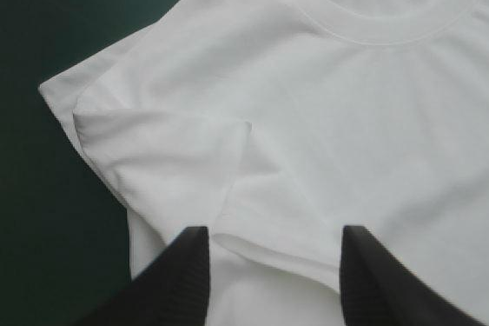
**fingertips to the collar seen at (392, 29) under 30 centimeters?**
Yes

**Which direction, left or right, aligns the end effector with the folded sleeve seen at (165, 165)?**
left

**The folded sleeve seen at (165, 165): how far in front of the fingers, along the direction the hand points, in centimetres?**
14.6

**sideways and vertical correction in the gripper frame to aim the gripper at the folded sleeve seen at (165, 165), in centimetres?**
left: 6.8 and down: 3.7

